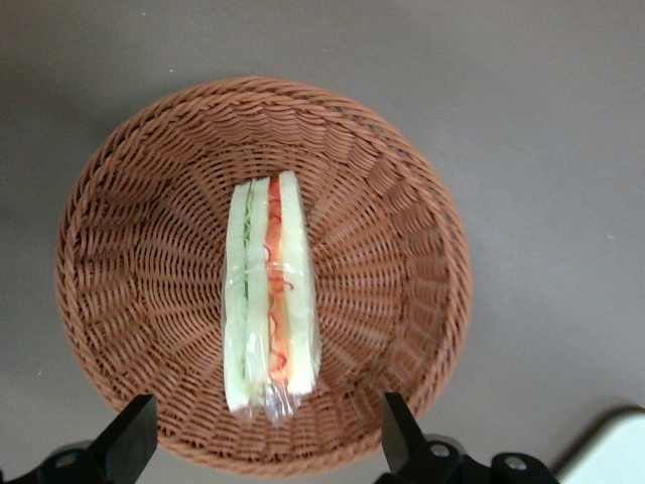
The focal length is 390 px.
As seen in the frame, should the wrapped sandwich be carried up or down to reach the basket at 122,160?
Up.
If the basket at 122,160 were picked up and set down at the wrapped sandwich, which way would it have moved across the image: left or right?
Right.
